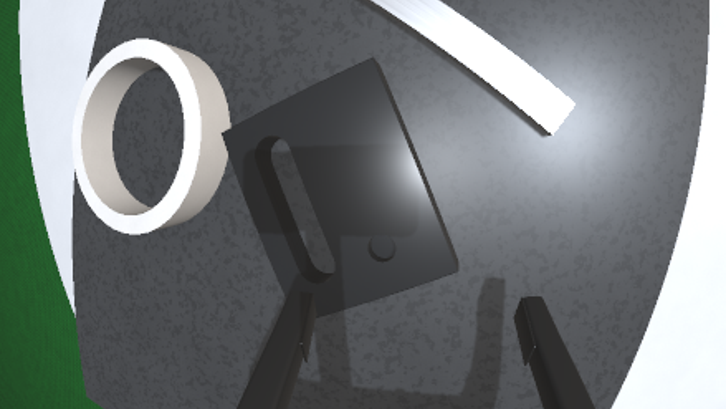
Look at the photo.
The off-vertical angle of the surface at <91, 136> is 0°.
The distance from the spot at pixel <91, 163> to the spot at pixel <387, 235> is 16.3 cm.
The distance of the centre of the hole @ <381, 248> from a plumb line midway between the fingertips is 2.2 cm.
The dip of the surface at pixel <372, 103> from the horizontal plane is 0°.
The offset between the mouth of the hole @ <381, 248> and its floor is 0.6 cm.
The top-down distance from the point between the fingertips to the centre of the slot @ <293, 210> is 6.0 cm.
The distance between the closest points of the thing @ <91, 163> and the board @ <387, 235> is 0.4 cm.
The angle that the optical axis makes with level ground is 75°.
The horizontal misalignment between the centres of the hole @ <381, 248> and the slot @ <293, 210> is 3.9 cm.
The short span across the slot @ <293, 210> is 1.6 cm.
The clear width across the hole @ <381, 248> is 1.1 cm.
